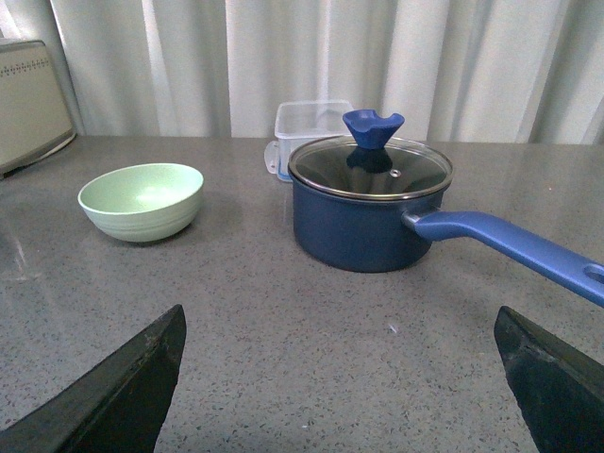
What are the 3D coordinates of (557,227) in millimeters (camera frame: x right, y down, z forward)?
(320, -4, 468)

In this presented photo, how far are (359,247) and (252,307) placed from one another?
0.12 meters

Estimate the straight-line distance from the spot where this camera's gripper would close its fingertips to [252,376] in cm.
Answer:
20.3

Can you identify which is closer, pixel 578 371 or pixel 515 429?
pixel 578 371

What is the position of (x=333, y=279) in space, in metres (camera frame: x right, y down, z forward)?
(0.031, 0.049, 0.377)

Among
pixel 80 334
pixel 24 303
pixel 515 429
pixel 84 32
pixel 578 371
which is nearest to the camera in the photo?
pixel 578 371

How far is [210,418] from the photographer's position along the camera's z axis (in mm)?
250

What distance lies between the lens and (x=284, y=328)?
32.0 centimetres

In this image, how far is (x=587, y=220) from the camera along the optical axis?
1.591 ft

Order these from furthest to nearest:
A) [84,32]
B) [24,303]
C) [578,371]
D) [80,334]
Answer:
1. [84,32]
2. [24,303]
3. [80,334]
4. [578,371]

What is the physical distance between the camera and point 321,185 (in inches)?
13.93

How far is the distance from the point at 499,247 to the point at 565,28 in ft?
2.14

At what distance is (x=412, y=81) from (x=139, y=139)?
1.793ft

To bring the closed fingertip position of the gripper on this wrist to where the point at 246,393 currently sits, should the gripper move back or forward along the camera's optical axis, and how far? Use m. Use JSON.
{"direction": "forward", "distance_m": 0.166}

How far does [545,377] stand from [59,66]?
0.89 metres

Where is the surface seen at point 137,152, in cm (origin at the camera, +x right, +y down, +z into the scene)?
(-30.7, -14.6, 69.6)

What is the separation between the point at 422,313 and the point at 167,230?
279 mm

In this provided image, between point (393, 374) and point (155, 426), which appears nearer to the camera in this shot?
point (155, 426)

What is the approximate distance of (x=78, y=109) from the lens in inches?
30.09

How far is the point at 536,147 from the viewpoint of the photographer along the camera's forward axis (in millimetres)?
721

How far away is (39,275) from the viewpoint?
0.38 metres

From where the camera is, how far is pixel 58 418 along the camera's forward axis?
0.06 metres

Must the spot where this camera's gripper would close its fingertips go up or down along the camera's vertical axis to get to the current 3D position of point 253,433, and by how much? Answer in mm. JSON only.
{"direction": "down", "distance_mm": 109}

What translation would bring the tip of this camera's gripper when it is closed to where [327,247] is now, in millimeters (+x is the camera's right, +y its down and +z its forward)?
(18, -5, 284)

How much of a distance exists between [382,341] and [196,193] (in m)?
0.26

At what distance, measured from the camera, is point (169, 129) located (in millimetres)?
776

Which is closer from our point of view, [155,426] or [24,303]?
[155,426]
